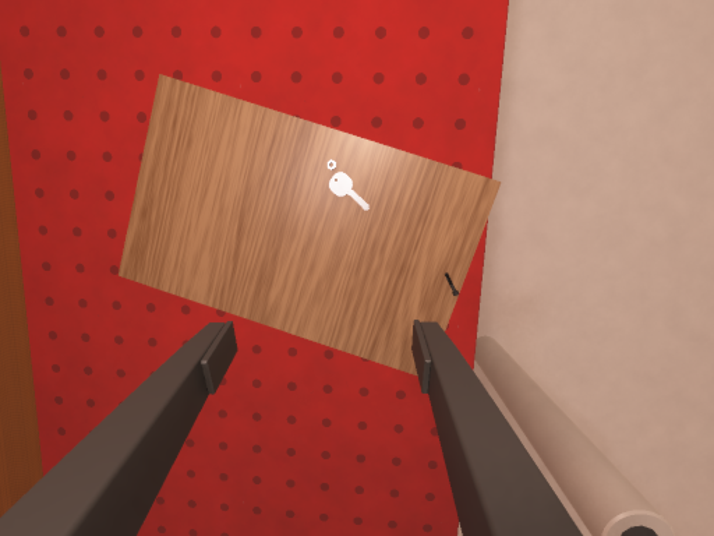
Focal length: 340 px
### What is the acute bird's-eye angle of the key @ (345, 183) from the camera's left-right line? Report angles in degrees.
42

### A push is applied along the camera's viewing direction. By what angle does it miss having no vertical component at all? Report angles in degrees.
81

